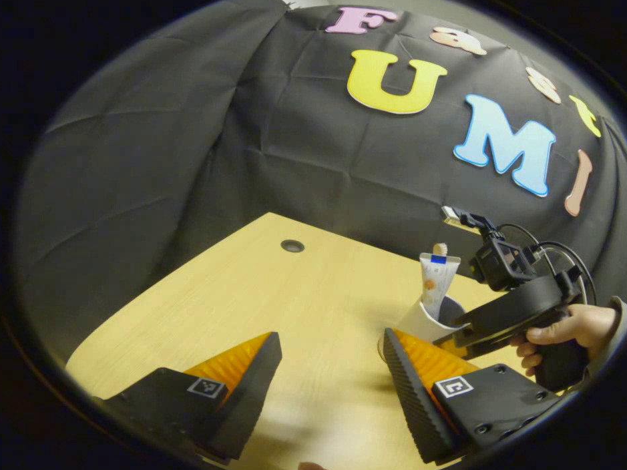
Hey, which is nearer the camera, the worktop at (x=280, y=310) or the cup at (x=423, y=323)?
the cup
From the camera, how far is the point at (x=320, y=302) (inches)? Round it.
15 inches
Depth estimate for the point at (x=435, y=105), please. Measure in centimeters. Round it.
55 centimeters
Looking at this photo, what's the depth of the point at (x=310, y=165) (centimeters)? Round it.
78 centimeters
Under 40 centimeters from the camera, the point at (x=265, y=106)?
no
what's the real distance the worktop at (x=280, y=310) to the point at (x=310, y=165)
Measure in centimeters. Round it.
63 centimeters
